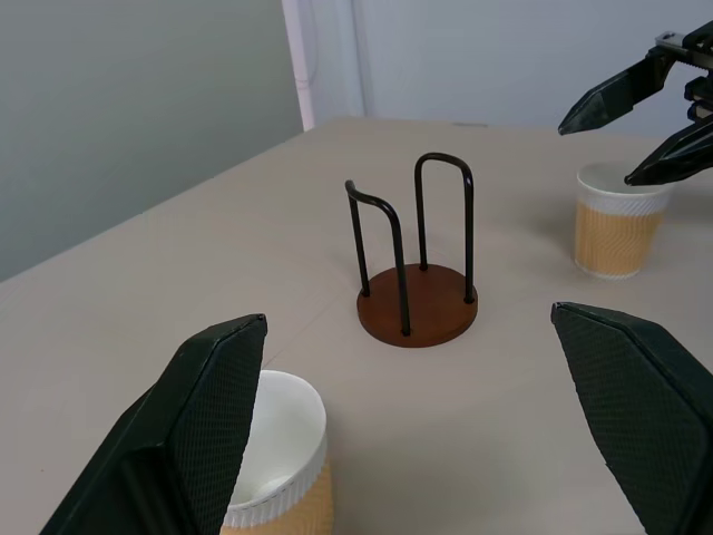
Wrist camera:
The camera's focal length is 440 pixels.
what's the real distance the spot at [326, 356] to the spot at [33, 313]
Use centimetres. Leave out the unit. 31
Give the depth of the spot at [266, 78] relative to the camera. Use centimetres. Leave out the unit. 87
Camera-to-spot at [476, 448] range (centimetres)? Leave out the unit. 26
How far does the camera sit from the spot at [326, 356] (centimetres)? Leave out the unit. 33
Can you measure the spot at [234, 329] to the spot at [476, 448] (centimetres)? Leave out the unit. 22
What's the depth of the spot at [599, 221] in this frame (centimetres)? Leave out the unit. 34
